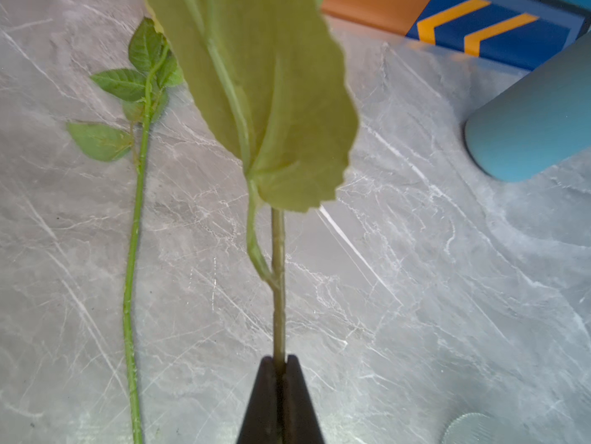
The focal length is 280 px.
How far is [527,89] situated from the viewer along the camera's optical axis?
0.298 m

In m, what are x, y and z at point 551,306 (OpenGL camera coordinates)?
(0.290, -0.089, -0.341)

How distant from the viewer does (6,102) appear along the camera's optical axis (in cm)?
22.7

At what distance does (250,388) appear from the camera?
8.97 inches

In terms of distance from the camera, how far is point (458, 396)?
278 millimetres

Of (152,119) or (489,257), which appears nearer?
(152,119)

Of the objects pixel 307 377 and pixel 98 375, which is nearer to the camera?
pixel 98 375

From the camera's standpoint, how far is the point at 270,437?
0.203 feet

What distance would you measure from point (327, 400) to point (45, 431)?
20.3cm

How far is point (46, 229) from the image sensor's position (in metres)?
0.213

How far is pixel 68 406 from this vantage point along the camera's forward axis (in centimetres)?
19.2

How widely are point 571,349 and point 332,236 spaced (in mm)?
295

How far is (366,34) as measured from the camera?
14.98 inches

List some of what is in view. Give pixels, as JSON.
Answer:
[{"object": "big green leaf", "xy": [267, 94]}]

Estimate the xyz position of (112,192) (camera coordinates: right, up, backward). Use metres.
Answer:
(-0.159, 0.024, -0.235)

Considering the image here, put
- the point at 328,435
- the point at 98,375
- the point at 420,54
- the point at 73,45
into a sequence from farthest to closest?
the point at 420,54 → the point at 73,45 → the point at 328,435 → the point at 98,375

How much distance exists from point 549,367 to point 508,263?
0.335 ft

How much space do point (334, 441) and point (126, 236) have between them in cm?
23.2
